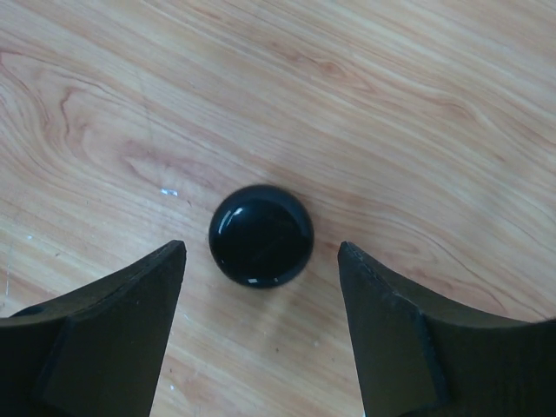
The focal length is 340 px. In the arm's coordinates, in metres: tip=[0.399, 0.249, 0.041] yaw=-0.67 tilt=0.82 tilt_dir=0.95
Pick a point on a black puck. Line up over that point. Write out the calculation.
Black puck: pixel (261, 234)
Where the gripper would land: (261, 249)
Gap right in the image ~ 0.001 m
Gap up in the image ~ 0.007 m
Image right, in the arm's axes = (cos(yaw), sin(yaw)) = (cos(-0.67), sin(-0.67)) = (0.784, -0.621)
Image up, in the arm's axes = (-sin(yaw), cos(yaw)) = (0.621, 0.784)
Move = gap right * image right + gap up * image up = 0.001 * (0.784, -0.621) + 0.007 * (0.621, 0.784) = (0.005, 0.005) m
Goal = tip + move = (0.399, 0.249) + (0.005, 0.005) = (0.404, 0.254) m
Length of the move = sqrt(0.005**2 + 0.005**2) = 0.007 m
Already lined up (within 0.02 m)? 0.007 < 0.02, so yes
